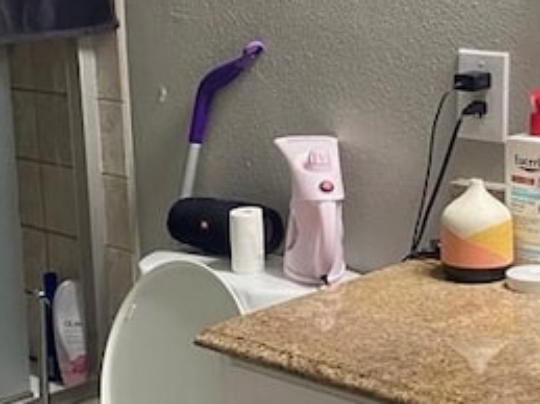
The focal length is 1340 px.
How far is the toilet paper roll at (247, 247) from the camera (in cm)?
207.6
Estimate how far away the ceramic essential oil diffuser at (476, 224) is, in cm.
174.5
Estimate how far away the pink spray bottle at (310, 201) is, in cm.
203.1
